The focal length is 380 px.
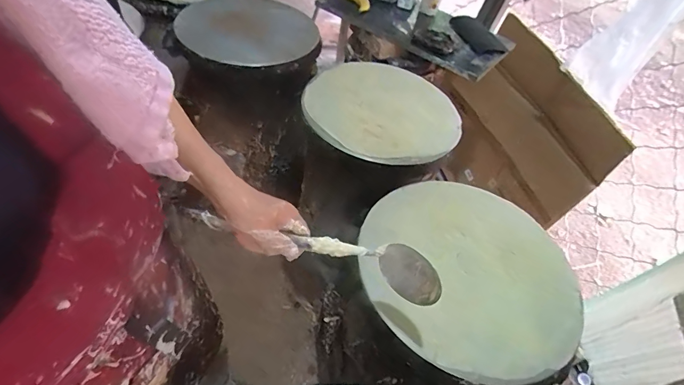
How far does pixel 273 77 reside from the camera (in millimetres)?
1083

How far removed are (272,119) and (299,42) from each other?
236mm

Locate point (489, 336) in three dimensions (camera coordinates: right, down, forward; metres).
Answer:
(0.220, 0.216, 0.571)

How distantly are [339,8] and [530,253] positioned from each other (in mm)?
1018

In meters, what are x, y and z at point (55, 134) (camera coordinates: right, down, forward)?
(-0.155, -0.031, 0.207)

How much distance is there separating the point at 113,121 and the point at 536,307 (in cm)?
63.1

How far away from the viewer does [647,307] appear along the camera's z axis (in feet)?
3.432

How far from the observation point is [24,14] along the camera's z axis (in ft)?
0.530

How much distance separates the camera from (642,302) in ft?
3.472

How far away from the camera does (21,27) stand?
0.164 m

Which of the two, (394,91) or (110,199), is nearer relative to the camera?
(110,199)

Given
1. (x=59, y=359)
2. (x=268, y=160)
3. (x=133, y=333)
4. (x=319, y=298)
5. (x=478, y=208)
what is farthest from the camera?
(x=319, y=298)

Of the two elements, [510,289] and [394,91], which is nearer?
[510,289]

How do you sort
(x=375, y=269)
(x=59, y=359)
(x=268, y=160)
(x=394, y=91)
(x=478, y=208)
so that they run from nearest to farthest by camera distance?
(x=59, y=359) < (x=375, y=269) < (x=478, y=208) < (x=394, y=91) < (x=268, y=160)

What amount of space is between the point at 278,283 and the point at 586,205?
1658 mm

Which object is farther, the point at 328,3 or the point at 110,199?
the point at 328,3

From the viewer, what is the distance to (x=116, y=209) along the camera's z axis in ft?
0.875

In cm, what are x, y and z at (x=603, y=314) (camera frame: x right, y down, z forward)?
(83.8, 39.0, 122.3)

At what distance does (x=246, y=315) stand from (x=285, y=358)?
0.694 feet

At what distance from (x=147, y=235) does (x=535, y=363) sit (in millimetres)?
546

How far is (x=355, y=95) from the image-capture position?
3.055 ft

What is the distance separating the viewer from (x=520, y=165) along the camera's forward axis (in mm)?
1664

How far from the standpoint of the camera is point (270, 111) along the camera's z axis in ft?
3.751
